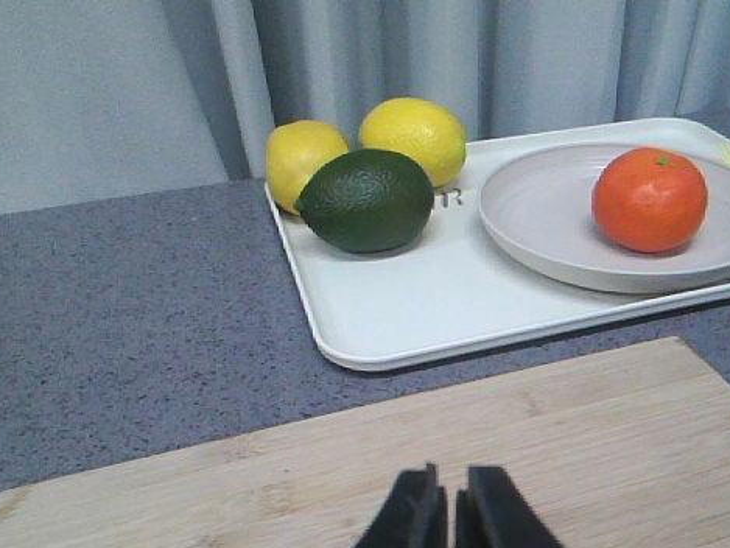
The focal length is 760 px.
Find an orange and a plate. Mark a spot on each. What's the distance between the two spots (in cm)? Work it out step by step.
Orange: pixel (651, 193), depth ≈ 46.8 cm
Plate: pixel (536, 217), depth ≈ 55.3 cm
Offset across the image ≈ 6.1 cm
Depth offset = 55.3 − 46.8 = 8.5 cm
Total distance = √(offset across the image² + depth offset²) = √(6.1² + 8.5²) = 10.5 cm
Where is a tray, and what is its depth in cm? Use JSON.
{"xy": [450, 296], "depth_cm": 46.7}
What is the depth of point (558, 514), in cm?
31.2
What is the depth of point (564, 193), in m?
0.584
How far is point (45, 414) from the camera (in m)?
0.384
